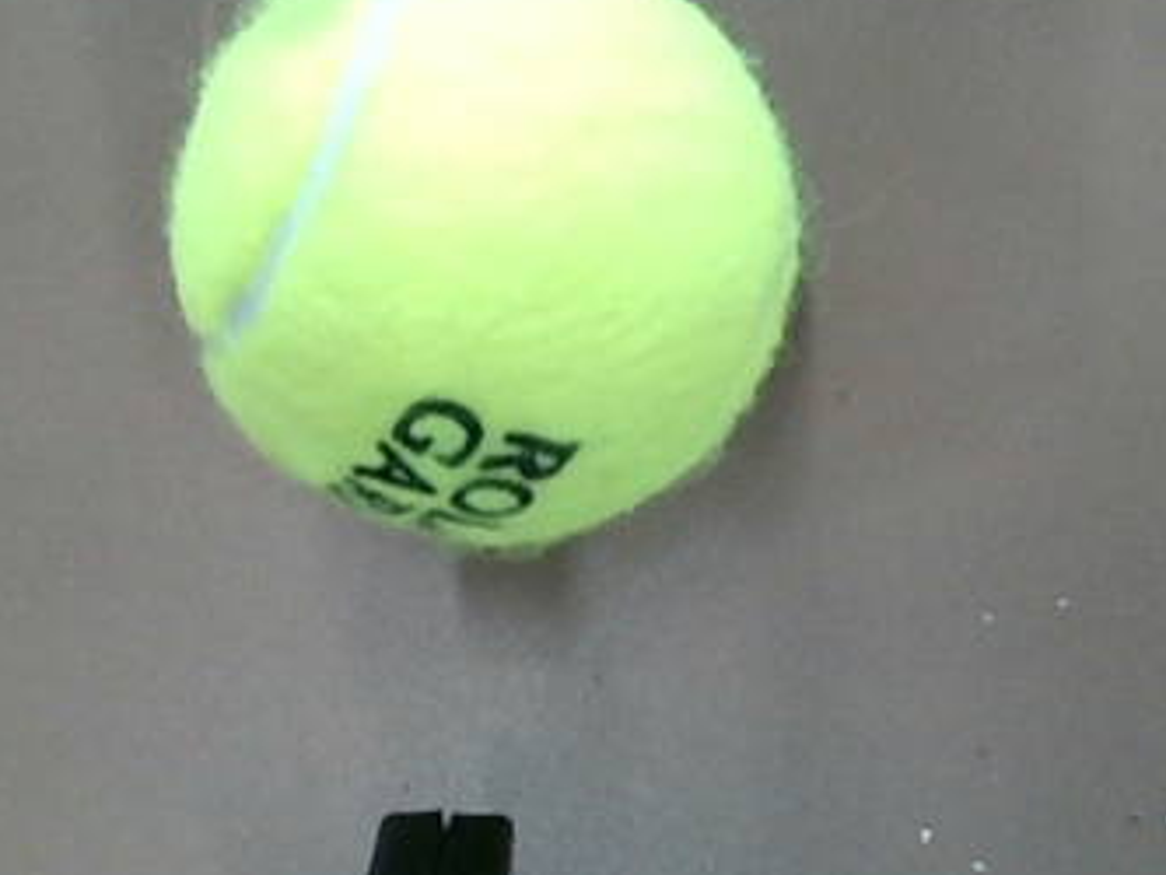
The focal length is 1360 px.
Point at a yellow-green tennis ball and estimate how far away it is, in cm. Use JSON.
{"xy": [488, 211], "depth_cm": 12.1}
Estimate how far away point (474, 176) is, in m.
0.12
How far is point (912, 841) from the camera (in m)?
0.20
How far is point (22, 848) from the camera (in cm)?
20.3
